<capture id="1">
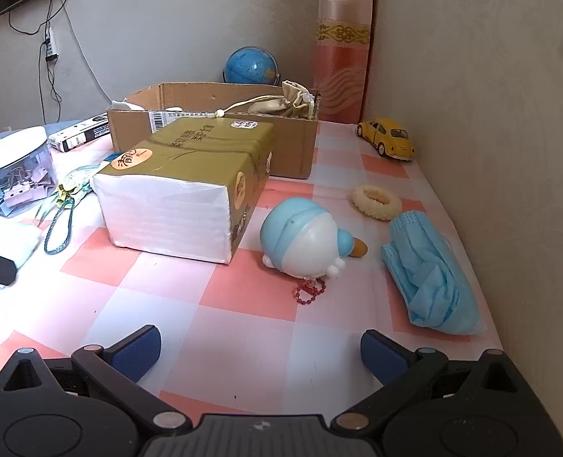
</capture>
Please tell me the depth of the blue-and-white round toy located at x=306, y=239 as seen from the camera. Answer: 0.168 meters
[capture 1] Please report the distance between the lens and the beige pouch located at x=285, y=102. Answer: 0.283 meters
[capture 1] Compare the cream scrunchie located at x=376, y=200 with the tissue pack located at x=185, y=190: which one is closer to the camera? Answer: The tissue pack
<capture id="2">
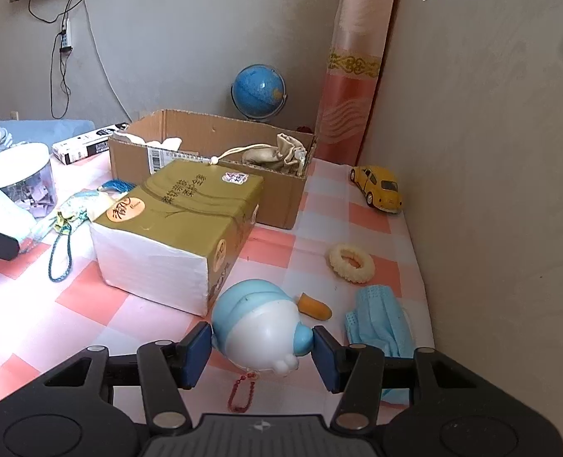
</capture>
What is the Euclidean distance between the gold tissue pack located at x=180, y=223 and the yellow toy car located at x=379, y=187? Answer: 0.287 meters
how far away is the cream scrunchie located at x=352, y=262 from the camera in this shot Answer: 0.291 meters
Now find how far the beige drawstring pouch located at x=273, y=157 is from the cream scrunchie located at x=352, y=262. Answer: 0.130 meters
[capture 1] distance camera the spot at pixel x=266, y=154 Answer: 0.255 meters
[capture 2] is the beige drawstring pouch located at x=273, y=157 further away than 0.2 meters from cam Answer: Yep
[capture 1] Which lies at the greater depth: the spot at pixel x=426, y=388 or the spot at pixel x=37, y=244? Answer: The spot at pixel x=37, y=244
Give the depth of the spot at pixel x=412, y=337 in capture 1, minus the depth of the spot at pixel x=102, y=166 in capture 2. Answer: -0.244 meters
